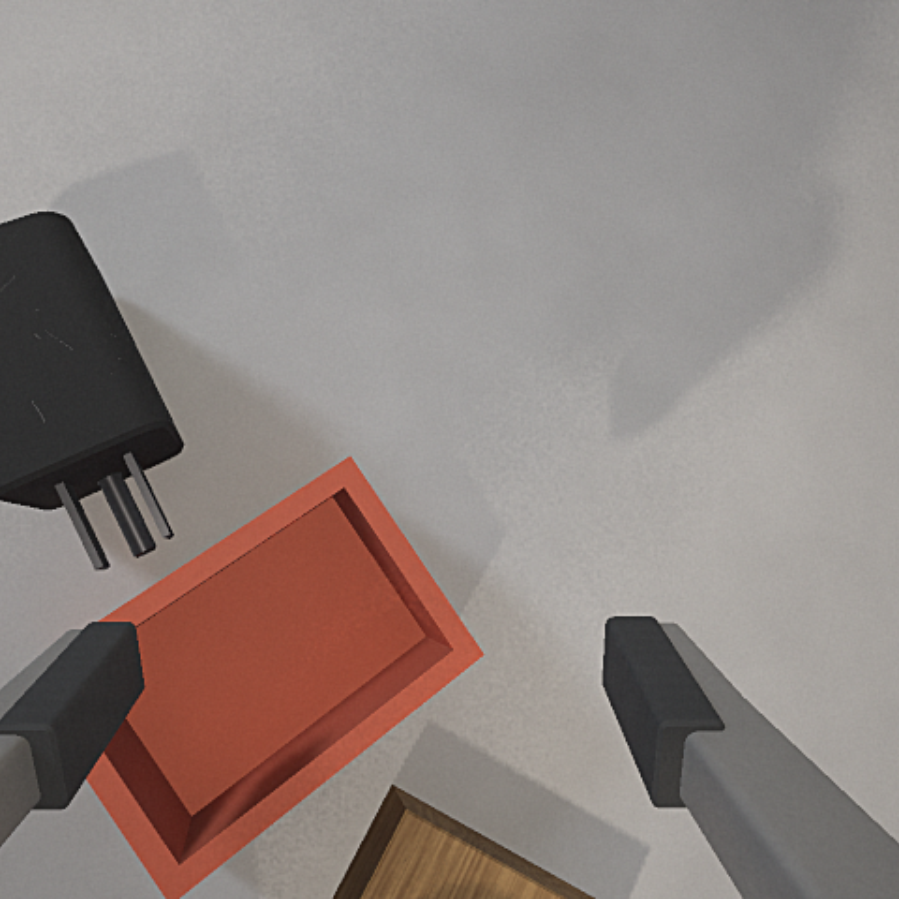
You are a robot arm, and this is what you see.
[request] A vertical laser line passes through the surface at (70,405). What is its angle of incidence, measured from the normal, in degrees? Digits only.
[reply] 0
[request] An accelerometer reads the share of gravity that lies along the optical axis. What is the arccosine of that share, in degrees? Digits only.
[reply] 18
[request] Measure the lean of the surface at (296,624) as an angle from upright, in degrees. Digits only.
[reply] 90
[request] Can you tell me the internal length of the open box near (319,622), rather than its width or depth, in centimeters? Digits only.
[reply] 6
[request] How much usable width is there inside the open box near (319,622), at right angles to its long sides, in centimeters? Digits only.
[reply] 4
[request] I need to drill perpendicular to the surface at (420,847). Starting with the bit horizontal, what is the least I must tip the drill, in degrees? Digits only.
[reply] 90
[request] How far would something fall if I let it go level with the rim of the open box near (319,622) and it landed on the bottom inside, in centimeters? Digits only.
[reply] 2
